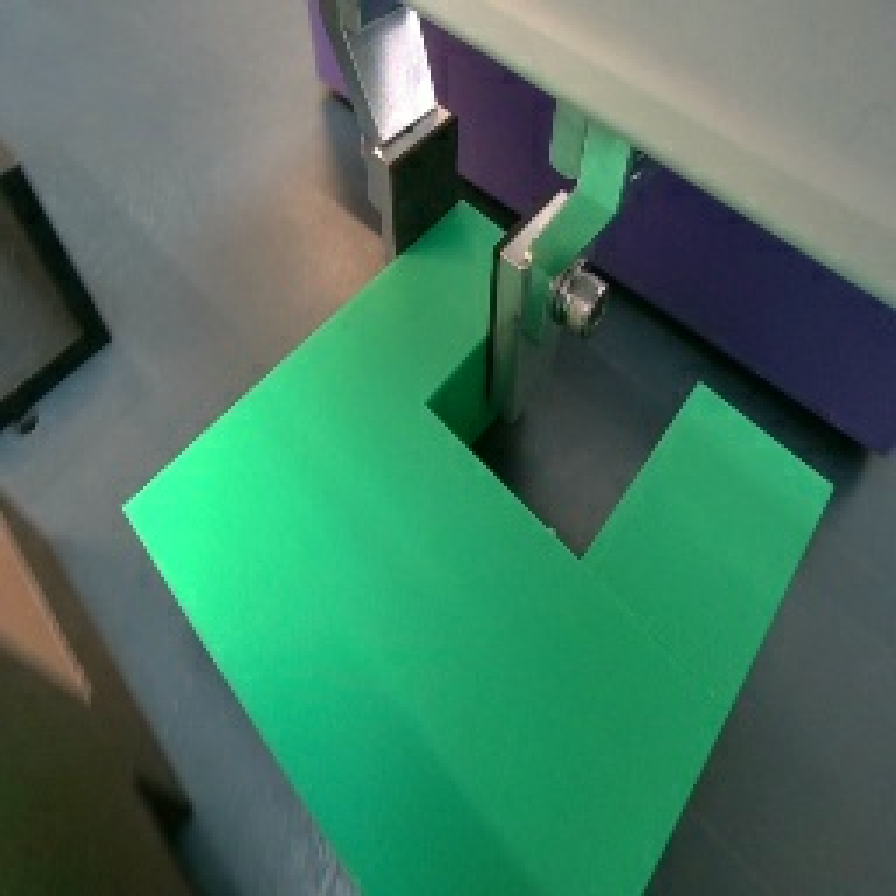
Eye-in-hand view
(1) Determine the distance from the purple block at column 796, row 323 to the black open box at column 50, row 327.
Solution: 8.7 inches
